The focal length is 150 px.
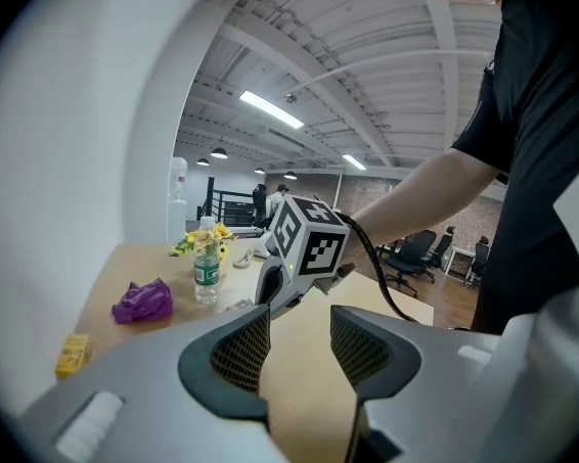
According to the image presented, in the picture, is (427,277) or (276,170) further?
(276,170)

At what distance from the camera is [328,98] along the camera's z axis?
1.834 metres

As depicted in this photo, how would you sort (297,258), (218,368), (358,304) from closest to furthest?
(218,368)
(297,258)
(358,304)

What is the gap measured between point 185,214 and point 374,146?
152.15 inches

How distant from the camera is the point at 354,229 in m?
0.189

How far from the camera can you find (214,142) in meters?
4.860

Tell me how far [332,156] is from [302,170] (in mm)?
1323

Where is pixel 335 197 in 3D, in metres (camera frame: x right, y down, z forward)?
(1.586, -1.192, 5.207)

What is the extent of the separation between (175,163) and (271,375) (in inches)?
74.61

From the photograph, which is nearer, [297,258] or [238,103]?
[297,258]

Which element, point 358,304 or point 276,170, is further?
point 276,170

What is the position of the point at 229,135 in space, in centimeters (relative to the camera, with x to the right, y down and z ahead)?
(-184.1, -293.4, 415.7)

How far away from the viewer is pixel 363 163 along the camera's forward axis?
14.723ft

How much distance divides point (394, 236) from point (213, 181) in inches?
172.00

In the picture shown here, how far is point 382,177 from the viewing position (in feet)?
14.224

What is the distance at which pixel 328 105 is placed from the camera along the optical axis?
242.8 cm

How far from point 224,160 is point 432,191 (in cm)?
623.6

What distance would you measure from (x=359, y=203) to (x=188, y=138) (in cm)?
626.6

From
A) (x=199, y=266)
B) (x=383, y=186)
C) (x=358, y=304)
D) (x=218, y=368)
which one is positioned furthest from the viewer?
(x=383, y=186)

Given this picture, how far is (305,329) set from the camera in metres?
0.342

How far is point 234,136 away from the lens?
424.9cm

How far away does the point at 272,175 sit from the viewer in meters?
5.625

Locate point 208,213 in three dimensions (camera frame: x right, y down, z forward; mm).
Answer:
(-2141, -490, 3824)
